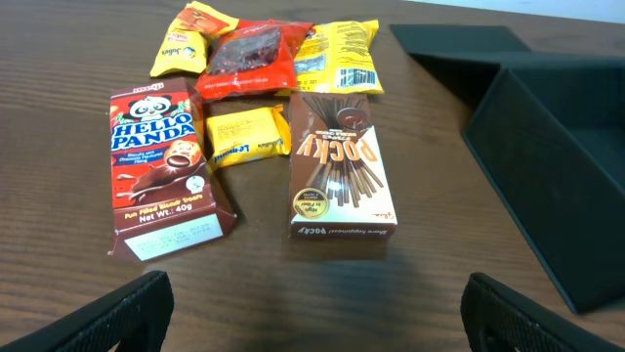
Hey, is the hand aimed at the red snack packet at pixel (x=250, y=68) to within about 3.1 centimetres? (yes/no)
No
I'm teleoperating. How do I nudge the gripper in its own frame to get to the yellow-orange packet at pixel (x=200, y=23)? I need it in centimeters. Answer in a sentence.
You'd move 13 centimetres left, 7 centimetres up and 33 centimetres forward.
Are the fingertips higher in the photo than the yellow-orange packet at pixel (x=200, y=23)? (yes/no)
No.
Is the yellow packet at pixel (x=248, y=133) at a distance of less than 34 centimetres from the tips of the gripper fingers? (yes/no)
Yes
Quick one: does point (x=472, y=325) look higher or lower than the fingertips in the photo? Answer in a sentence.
In the photo, point (x=472, y=325) appears lower than the fingertips.
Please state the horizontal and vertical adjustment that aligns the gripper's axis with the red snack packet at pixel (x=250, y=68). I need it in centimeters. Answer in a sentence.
Aligning the claw with the red snack packet at pixel (x=250, y=68) in the end effector's frame takes 6 centimetres left and 3 centimetres up.
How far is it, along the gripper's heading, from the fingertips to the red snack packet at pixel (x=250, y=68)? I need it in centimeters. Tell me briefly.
Still 25 centimetres.
